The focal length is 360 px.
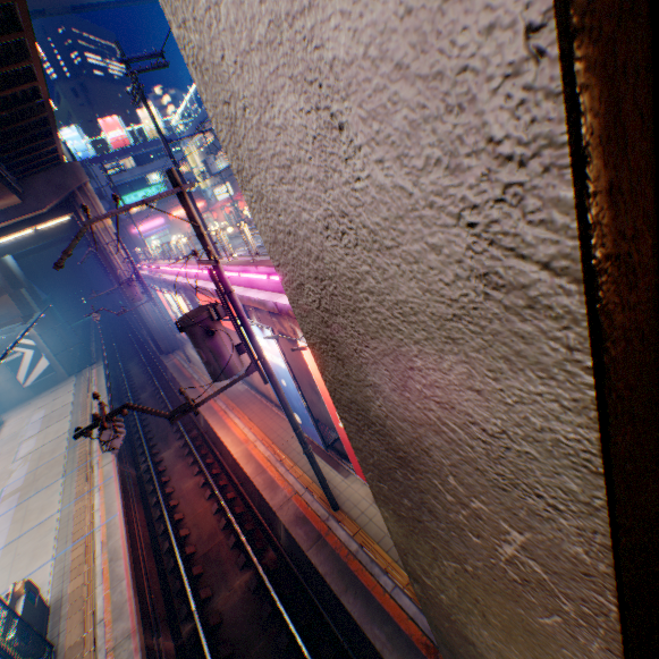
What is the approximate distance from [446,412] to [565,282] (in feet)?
2.44

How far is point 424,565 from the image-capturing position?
2.59 metres

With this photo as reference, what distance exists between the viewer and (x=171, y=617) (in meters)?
11.3

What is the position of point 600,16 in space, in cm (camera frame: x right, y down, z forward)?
(49, -57, 66)

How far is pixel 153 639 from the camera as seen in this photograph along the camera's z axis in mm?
10163

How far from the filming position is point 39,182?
22954 millimetres

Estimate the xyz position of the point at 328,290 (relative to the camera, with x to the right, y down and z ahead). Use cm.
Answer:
(-1, -18, 165)

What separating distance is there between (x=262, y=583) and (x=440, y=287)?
1288cm

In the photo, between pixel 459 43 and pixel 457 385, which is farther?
pixel 457 385

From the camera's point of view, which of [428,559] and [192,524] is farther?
[192,524]

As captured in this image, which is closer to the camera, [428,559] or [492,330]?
[492,330]

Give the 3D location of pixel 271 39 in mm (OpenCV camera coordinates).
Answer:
(-182, -911, 1100)

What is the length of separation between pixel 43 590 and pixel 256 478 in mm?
7719

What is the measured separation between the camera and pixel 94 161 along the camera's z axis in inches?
1981

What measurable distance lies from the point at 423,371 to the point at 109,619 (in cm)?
1373

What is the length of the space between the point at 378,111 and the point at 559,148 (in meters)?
0.46

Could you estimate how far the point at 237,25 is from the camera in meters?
1.19

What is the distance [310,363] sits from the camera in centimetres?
851

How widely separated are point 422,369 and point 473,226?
634 millimetres

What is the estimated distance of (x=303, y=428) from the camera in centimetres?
1225

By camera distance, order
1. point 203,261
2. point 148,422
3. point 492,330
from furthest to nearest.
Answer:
point 148,422 > point 203,261 > point 492,330

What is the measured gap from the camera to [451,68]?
75cm

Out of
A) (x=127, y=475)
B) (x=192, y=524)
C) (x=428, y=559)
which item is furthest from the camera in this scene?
(x=127, y=475)
